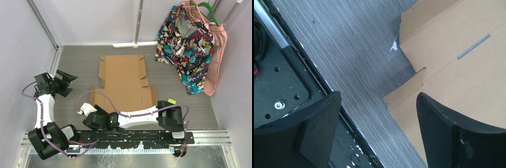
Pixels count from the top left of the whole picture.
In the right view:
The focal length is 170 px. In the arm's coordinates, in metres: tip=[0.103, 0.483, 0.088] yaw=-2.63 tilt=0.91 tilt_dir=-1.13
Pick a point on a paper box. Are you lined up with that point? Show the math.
Paper box: at (471, 57)
Spot straight below the gripper: (372, 90)
Offset right in the picture ~ 0.138 m
Offset up in the picture ~ 0.045 m
Picture right, in the arm's axes = (cos(yaw), sin(yaw)) = (cos(-2.63), sin(-2.63)) = (-0.872, -0.490)
Picture up, in the arm's axes = (-sin(yaw), cos(yaw)) = (0.490, -0.872)
Move = offset right * picture right + offset up * picture up = 0.138 * (-0.872, -0.490) + 0.045 * (0.490, -0.872) = (-0.098, -0.107) m
New position = tip + move = (0.103, 0.483) + (-0.098, -0.107) = (0.005, 0.376) m
Length of the move = sqrt((-0.098)**2 + (-0.107)**2) = 0.145 m
Lined up (within 0.02 m)? 0.145 >= 0.02, so no
